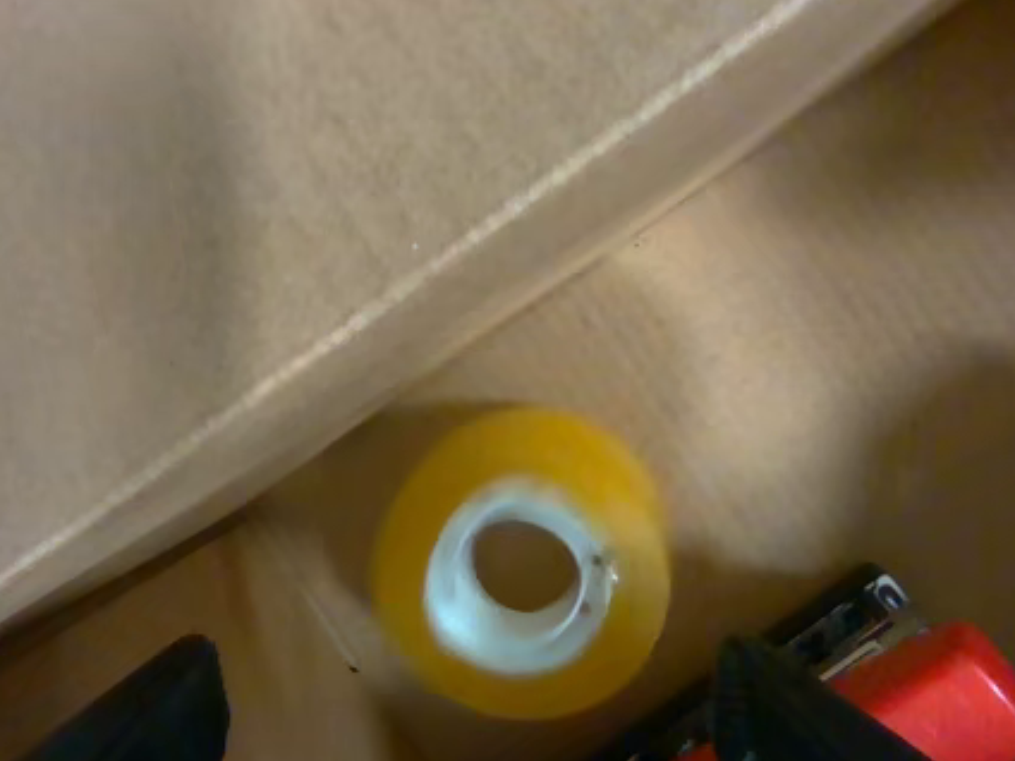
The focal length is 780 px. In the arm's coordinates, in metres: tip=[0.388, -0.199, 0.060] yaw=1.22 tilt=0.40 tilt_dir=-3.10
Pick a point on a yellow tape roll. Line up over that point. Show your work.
Yellow tape roll: pixel (527, 467)
Where the gripper would land: (524, 532)
Error right in the image ≈ 0.000 m
Error up in the image ≈ 0.014 m
Image right, in the arm's axes = (cos(yaw), sin(yaw)) = (cos(1.22), sin(1.22)) = (0.344, 0.939)
Image up, in the arm's axes = (-sin(yaw), cos(yaw)) = (-0.939, 0.344)
Move = error right · image right + error up · image up = 0.000 · (0.344, 0.939) + 0.014 · (-0.939, 0.344) = (-0.013, 0.005) m
New position = tip + move = (0.388, -0.199) + (-0.013, 0.005) = (0.375, -0.194) m
Length of the move = √((-0.013)² + 0.005²) = 0.014 m
Lined up before the move (within 0.02 m)? 0.014 < 0.02, so yes
